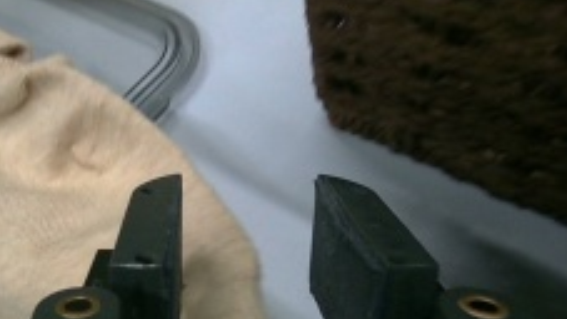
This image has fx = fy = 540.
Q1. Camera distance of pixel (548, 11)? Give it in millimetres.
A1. 110

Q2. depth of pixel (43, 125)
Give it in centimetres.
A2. 16.7

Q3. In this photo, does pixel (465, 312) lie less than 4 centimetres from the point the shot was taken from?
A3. No

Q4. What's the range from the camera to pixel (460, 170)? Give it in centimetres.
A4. 15.5

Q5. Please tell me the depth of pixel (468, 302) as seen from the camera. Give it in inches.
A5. 2.9

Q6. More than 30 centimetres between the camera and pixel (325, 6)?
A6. No

